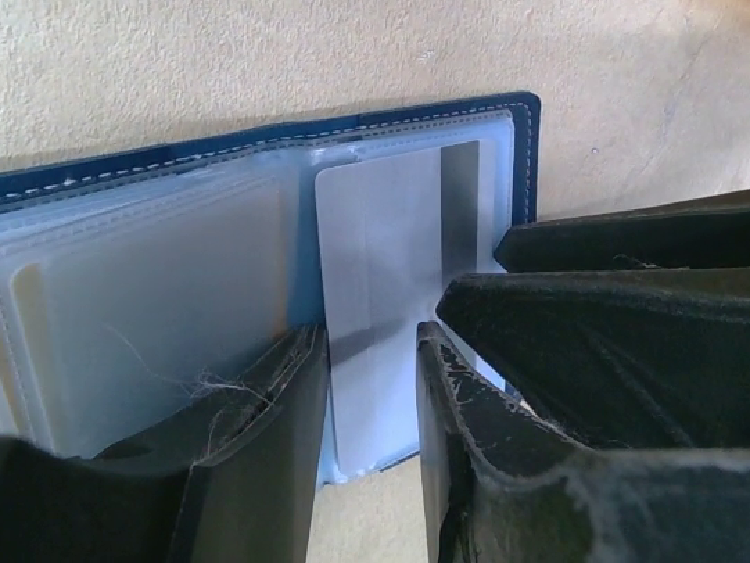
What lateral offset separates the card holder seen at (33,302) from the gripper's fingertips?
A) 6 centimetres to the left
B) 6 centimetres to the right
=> A
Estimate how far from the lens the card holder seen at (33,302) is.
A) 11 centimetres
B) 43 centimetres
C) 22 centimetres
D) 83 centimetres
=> A
